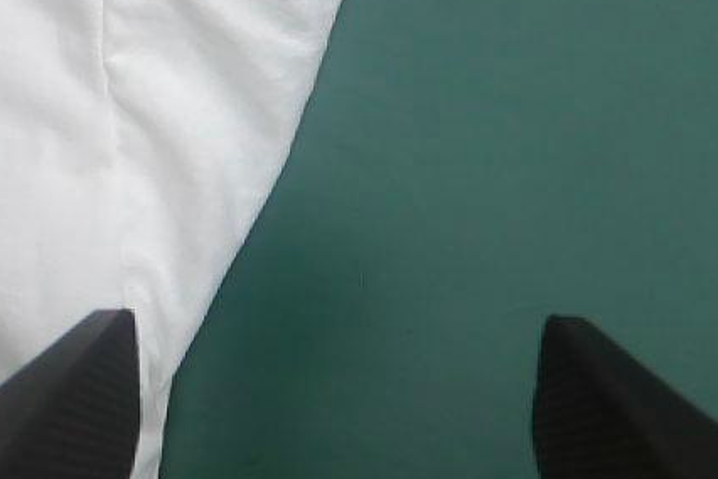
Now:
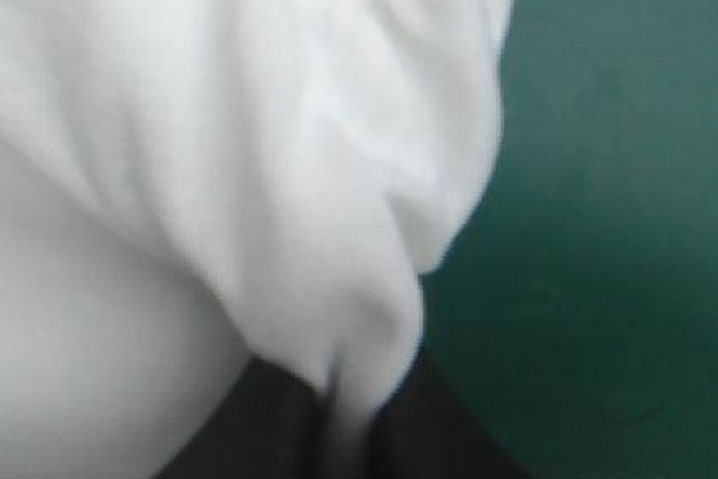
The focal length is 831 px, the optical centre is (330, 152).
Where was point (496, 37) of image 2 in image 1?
[187, 316]
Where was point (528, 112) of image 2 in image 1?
[198, 342]
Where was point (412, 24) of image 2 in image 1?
[158, 312]
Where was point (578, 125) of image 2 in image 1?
[216, 347]
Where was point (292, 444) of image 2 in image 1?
on the gripper
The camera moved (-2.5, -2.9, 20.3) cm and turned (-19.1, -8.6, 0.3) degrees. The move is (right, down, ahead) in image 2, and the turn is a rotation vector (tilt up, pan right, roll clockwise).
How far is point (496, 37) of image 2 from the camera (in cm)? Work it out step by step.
Match in image 1: (187, 316)
Lens distortion: small
With the camera's turn undone = (187, 316) rotated by (19.1, 8.6, -0.3) degrees = (315, 36)
Disparity in x = 315 - 496 = -181 px
Pixels from centre = 315 - 330 = -15 px
Depth = (focal length * move right - pixels from centre * move ahead) / disparity = (831 * (-2.5) - (-15) * 20.3) / (-181) = (-2077.5 - (-304.5)) / (-181) = -1773 / (-181) = 9.8 cm
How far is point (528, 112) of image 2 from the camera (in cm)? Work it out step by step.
Match in image 1: (198, 342)
Lens distortion: small
With the camera's turn undone = (198, 342) rotated by (19.1, 8.6, -0.3) degrees = (327, 61)
Disparity in x = 327 - 528 = -201 px
Pixels from centre = 327 - 330 = -3 px
Depth = (focal length * move right - pixels from centre * move ahead) / disparity = (831 * (-2.5) - (-3) * 20.3) / (-201) = (-2077.5 - (-60.9)) / (-201) = -2016.6 / (-201) = 10.0 cm
